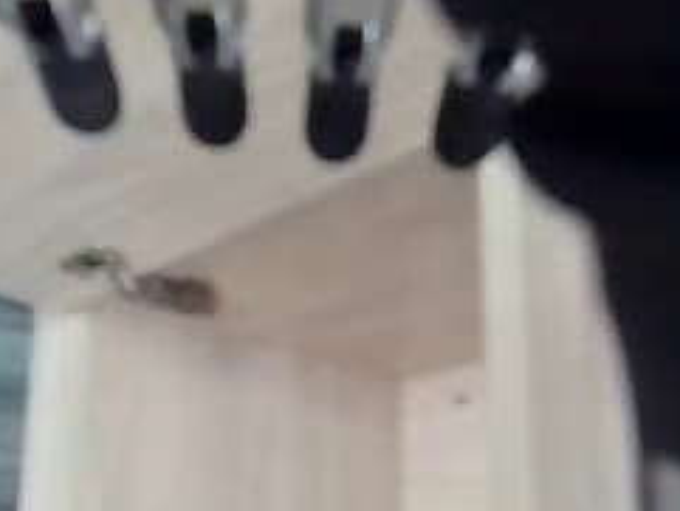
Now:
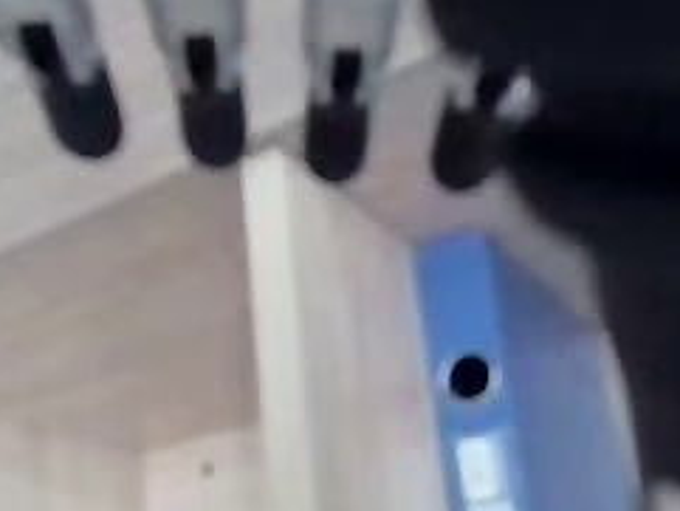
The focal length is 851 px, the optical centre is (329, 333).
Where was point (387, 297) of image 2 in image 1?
hidden
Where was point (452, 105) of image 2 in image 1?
on the gripper
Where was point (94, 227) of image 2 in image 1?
[349, 194]
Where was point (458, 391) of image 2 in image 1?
out of view
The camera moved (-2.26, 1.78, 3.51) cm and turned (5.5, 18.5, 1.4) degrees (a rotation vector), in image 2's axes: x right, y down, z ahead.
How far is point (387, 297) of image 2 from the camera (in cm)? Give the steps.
In image 1: hidden, so can't triangulate
Estimated depth ≈ 38.7 cm
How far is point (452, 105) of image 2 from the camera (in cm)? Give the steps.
In image 1: it moves with the camera, so can't triangulate
Estimated depth ≈ 11.8 cm
